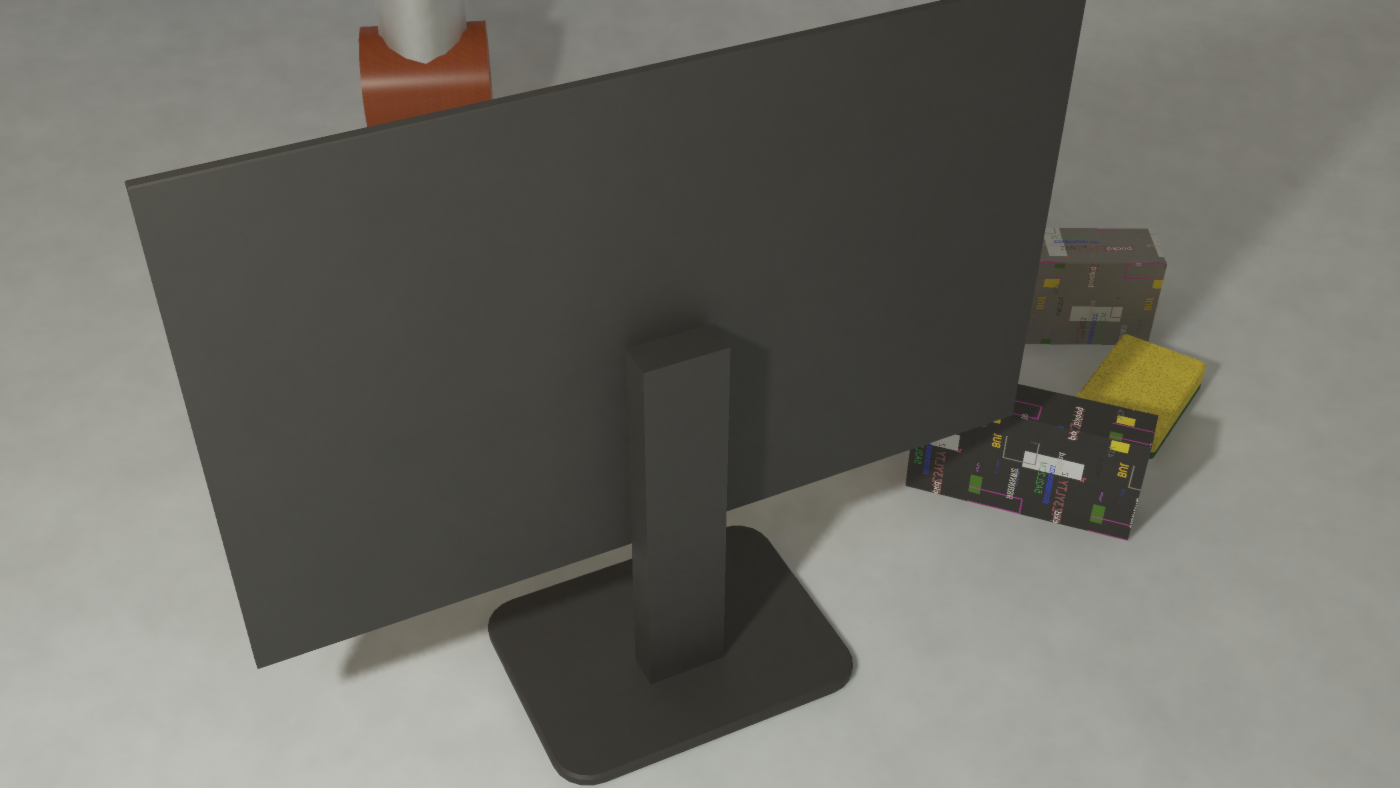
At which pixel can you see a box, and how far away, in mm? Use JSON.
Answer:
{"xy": [1096, 286], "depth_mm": 1305}

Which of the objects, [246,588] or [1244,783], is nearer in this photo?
[246,588]

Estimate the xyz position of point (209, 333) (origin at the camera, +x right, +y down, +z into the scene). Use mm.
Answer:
(-242, -30, 755)

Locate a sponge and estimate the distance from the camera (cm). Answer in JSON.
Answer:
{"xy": [1146, 382], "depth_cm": 126.2}

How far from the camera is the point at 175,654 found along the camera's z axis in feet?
3.502

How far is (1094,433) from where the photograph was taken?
1111 millimetres

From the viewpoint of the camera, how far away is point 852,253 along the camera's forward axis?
0.920 metres

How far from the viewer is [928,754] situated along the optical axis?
1005mm

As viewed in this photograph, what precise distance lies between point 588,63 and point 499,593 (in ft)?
2.684

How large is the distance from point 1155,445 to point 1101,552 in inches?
4.79

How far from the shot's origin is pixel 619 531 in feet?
3.192

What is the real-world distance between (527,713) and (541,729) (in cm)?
2.1

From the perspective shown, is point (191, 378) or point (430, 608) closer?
point (191, 378)

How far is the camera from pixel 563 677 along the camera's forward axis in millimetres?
1041

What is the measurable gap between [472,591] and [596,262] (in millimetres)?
237

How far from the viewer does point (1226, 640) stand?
3.552 feet

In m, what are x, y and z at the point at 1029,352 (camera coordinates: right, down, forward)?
(0.287, -0.036, 1.336)

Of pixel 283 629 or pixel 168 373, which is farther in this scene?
pixel 168 373

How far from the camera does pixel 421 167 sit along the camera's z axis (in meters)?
0.754
